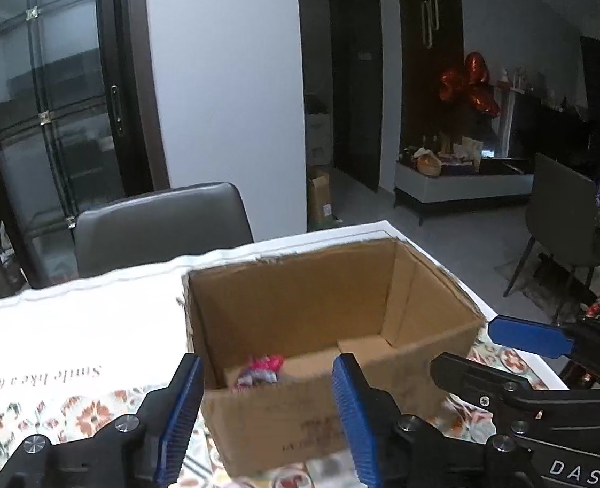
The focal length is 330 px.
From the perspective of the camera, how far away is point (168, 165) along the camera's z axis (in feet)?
4.079

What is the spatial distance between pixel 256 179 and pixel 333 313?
1123 mm

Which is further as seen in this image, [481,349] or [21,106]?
[21,106]

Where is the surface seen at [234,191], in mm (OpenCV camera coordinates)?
(-136, -113, 677)

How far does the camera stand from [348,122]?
10.548 feet

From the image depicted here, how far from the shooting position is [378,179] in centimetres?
292.7

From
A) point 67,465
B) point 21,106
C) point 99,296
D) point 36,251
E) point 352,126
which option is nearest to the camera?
point 67,465

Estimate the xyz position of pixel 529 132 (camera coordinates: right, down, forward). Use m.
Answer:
(2.467, -1.251, 2.748)

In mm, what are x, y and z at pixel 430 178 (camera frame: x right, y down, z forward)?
(944, -485, 2208)

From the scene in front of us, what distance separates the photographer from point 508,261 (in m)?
1.959

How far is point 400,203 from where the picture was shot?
2667mm

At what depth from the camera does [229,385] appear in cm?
34.5

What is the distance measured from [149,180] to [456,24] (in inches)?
102.49

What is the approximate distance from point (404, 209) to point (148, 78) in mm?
2157

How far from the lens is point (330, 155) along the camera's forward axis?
12.012 feet

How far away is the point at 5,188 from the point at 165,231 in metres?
1.161

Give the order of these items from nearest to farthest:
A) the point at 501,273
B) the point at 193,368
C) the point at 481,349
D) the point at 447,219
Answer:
the point at 193,368 → the point at 481,349 → the point at 501,273 → the point at 447,219

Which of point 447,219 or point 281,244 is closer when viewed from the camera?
point 281,244

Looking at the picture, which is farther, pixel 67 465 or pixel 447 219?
pixel 447 219

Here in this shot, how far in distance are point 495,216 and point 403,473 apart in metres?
3.117

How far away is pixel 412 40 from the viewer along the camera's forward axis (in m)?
2.048

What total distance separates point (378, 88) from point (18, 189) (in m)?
2.688

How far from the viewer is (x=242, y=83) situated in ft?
3.916
